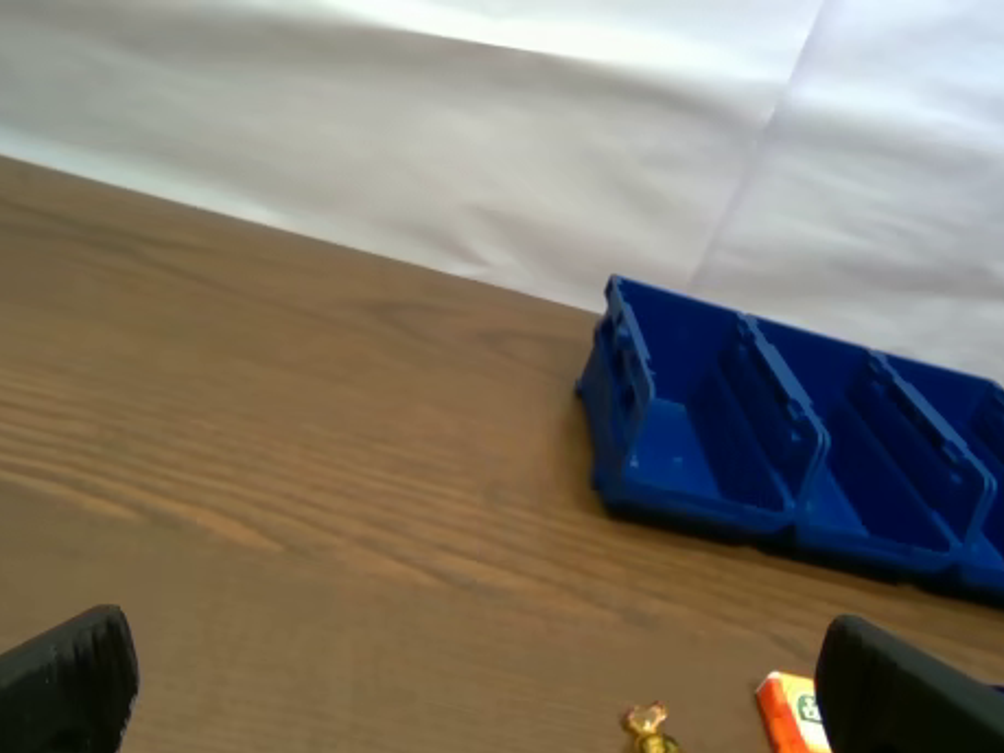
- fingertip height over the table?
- Approx. 16.3 centimetres
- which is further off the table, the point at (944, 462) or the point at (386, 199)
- The point at (944, 462)
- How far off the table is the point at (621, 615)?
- Approx. 0.0 centimetres
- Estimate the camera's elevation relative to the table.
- Approx. 24.3 centimetres
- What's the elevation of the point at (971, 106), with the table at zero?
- Approx. 23.7 centimetres
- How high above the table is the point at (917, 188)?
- Approx. 17.4 centimetres
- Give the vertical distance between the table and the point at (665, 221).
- Approx. 9.7 centimetres
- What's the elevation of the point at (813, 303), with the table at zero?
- Approx. 6.4 centimetres
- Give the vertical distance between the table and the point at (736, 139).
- Approx. 17.1 centimetres
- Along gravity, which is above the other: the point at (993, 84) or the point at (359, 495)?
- The point at (993, 84)
